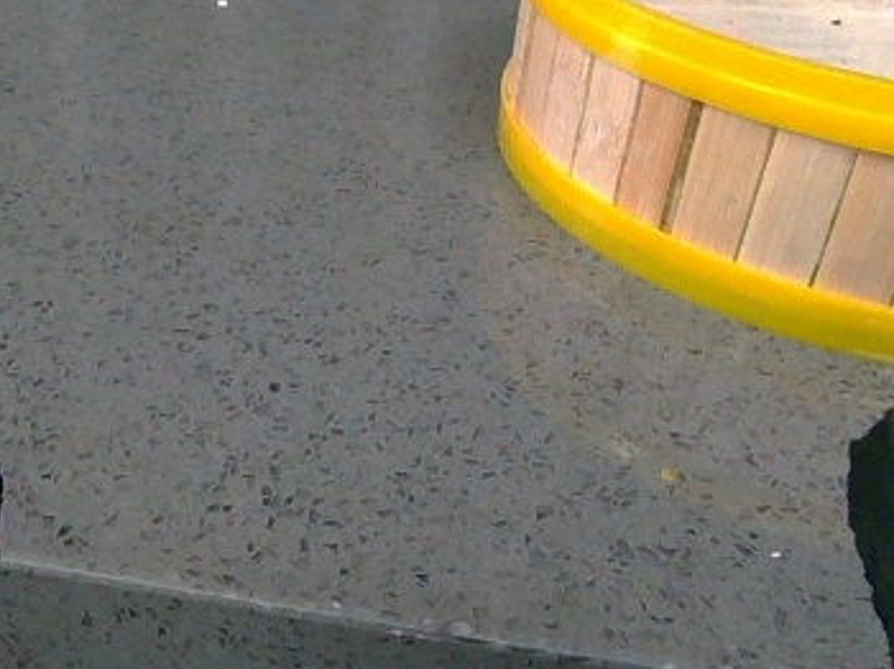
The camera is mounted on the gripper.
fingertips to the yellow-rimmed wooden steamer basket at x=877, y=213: 7 in
